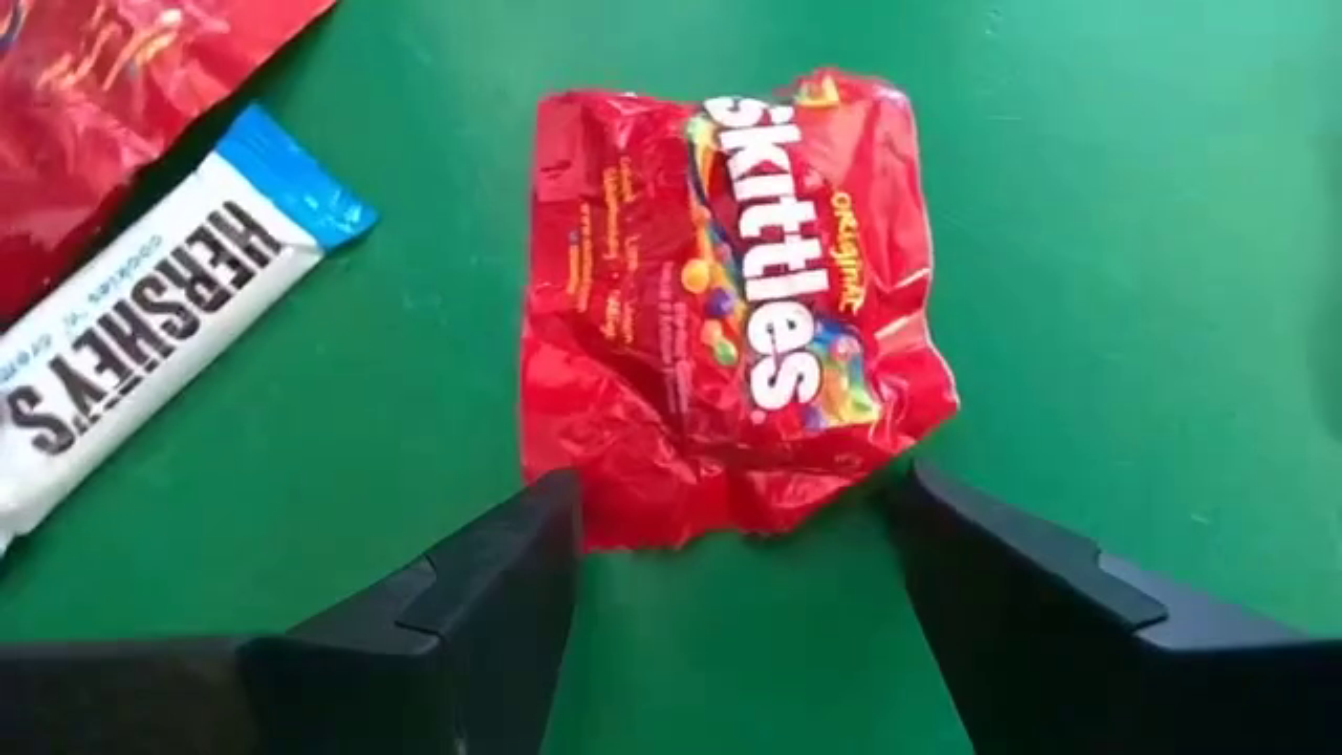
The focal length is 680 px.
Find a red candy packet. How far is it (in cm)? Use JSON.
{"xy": [737, 294], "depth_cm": 10.0}
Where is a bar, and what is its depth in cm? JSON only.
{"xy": [147, 336], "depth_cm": 11.2}
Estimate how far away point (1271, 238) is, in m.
0.11
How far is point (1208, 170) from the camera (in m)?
0.12
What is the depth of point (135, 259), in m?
0.11
